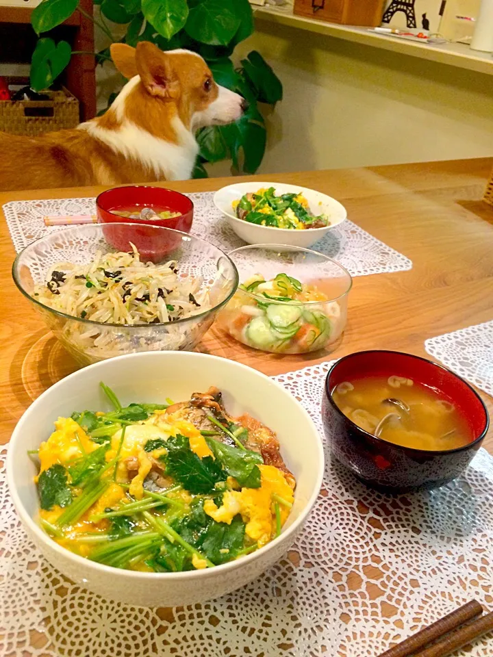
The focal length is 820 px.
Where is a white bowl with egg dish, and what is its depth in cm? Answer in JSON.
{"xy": [166, 445], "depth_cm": 47.1}
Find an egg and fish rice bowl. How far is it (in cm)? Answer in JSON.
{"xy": [163, 484], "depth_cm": 46.2}
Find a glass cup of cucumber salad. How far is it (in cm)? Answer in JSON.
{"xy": [287, 299], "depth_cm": 69.3}
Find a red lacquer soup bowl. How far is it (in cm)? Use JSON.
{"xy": [390, 455], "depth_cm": 50.1}
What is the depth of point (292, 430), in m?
0.512
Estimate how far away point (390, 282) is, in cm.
82.0
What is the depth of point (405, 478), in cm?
51.1
